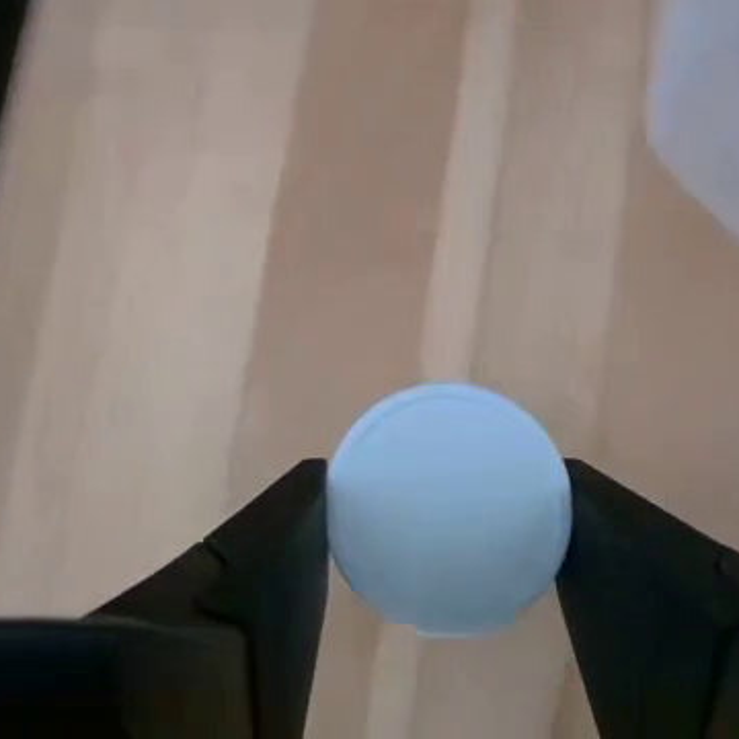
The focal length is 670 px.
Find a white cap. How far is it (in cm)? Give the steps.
Position in the image: (448, 481)
Edges: (448, 384), (448, 635)
Size in the image = 635 - 384 = 251 px
Actual size ≈ 3.5 cm
Distance = focal length · actual size / size in the image = 670 · 3.5 / 251 = 9.3 cm
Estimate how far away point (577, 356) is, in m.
0.165
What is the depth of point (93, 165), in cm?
20.3
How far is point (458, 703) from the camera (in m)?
0.156
